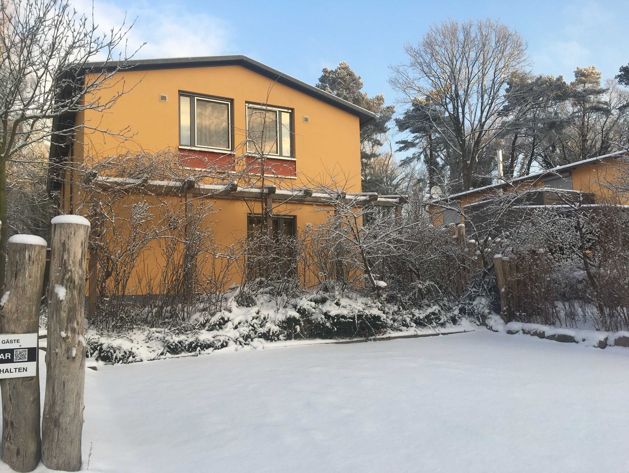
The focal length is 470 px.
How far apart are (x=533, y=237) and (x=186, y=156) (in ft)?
24.7

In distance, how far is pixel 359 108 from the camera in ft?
43.3

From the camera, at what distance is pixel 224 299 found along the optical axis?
26.6 ft

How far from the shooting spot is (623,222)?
22.5 feet

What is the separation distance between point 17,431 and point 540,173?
43.6 ft

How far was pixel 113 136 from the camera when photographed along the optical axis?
32.8 ft

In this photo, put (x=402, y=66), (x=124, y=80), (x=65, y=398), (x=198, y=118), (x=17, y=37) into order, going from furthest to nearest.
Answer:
(x=402, y=66), (x=198, y=118), (x=124, y=80), (x=17, y=37), (x=65, y=398)

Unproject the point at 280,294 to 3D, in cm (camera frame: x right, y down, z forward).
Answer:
(-59, 102, 833)

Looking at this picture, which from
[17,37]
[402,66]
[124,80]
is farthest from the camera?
[402,66]

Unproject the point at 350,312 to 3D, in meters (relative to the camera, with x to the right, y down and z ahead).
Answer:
(0.63, 1.30, 8.11)

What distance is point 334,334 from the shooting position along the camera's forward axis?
26.6 ft

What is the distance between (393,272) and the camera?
9383mm

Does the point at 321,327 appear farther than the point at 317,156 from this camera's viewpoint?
No

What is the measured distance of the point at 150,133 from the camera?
10531mm

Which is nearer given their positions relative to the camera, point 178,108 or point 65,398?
point 65,398

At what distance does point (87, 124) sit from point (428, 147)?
22.1 metres

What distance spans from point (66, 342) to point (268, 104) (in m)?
10.1

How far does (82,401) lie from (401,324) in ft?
21.4

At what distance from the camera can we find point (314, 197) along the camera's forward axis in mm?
10172

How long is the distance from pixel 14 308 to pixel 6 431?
0.72 metres

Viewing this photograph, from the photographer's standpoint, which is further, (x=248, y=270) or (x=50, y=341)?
(x=248, y=270)

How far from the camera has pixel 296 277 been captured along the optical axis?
844cm

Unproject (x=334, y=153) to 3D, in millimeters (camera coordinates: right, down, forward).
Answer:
(553, -2275, 12977)
